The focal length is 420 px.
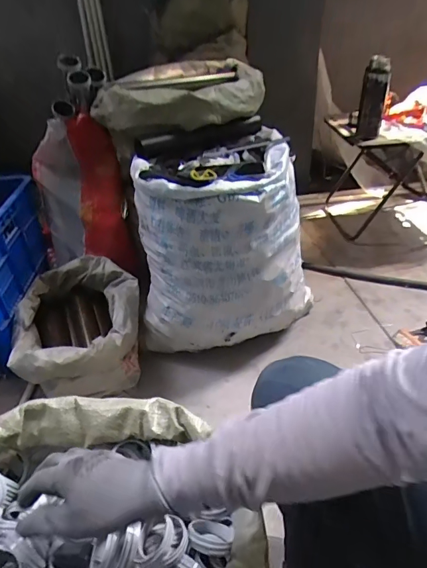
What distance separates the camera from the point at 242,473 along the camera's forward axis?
0.373m

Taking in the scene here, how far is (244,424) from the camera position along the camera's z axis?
0.398 meters

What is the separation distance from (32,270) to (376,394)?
3.650ft

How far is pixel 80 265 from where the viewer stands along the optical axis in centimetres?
119.5

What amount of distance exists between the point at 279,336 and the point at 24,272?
0.741 m

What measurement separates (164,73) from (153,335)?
0.771 metres

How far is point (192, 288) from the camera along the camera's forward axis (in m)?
0.995

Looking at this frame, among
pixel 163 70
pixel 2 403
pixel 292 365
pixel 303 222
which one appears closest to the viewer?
pixel 292 365

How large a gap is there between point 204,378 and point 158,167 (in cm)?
59.1

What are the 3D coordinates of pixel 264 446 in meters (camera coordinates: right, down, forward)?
(0.045, 0.144, 0.373)

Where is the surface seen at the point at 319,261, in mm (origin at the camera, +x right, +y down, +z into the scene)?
(385, -80, 1528)

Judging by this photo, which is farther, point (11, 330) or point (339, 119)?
point (339, 119)

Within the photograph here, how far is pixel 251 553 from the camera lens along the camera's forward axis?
463mm

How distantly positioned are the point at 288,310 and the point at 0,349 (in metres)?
0.739

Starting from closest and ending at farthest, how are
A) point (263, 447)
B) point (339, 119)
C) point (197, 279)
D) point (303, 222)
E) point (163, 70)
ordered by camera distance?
point (263, 447)
point (197, 279)
point (163, 70)
point (339, 119)
point (303, 222)

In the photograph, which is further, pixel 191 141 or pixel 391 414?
pixel 191 141

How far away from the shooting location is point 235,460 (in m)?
0.378

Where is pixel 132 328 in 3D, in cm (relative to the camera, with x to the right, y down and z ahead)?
(-19.8, 11.0, 103.7)

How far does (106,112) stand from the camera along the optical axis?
107.9 cm

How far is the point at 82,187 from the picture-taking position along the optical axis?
4.112 feet

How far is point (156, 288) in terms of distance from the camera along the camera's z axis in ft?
3.532

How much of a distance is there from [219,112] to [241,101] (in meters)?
0.082
